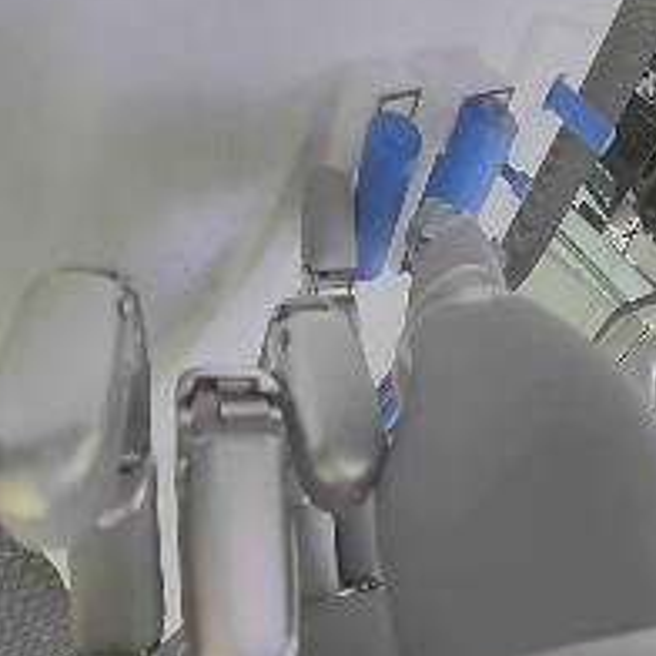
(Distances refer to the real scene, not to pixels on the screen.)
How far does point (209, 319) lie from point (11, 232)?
0.07m

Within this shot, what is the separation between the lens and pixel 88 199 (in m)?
0.09

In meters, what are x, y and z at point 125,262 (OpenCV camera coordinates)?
(-0.048, -0.012, 0.101)

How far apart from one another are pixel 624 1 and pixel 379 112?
30.5 cm

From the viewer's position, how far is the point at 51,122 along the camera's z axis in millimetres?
70

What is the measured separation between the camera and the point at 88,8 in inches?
2.49

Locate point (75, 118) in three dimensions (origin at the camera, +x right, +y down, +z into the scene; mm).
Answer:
(-47, -29, 73)

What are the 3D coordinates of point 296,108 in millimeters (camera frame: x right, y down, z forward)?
(-9, -45, 112)

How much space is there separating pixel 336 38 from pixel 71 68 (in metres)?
0.07

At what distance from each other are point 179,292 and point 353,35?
2.82 inches

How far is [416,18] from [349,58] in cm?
2.7

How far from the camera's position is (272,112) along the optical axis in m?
0.11

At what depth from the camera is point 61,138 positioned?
0.241ft

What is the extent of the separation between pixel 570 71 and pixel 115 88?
0.28 meters

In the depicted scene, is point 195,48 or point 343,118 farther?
point 343,118

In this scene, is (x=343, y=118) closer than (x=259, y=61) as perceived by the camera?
No

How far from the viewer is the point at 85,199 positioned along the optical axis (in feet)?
0.28

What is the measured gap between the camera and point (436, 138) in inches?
5.60

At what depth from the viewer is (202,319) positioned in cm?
13.5

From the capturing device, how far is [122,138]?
0.08 metres
